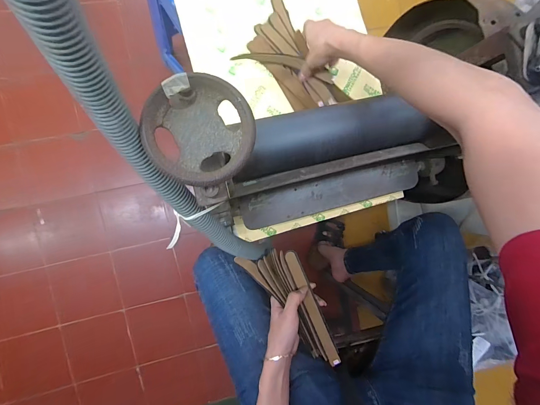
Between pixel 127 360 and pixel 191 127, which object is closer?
pixel 191 127

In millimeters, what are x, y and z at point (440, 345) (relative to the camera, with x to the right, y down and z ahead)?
(287, 240, 490)

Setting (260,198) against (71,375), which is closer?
(260,198)

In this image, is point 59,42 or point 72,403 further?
point 72,403

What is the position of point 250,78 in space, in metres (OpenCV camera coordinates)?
(-0.036, -0.224, 0.528)

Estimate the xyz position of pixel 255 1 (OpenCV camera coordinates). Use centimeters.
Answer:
(-2.7, -37.7, 54.6)

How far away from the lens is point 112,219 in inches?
36.64

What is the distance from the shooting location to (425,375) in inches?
18.84

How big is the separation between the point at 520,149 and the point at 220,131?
223 mm

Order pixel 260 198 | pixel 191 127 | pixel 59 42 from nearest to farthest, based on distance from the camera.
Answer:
pixel 59 42 < pixel 191 127 < pixel 260 198

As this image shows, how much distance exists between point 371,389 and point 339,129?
413 millimetres

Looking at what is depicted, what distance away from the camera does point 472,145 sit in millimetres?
241

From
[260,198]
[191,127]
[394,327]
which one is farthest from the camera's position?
[394,327]

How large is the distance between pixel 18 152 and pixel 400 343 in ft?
3.716

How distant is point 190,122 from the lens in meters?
0.225

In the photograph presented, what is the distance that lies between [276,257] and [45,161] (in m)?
0.856

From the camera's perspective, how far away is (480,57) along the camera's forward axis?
353mm

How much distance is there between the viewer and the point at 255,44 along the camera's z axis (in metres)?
0.534

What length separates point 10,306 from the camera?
86.6 cm

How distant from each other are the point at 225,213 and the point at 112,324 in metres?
0.820

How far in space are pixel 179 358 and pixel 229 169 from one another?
39.07 inches

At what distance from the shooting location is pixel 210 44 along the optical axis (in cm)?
52.6

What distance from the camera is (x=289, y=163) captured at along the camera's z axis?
0.390 m
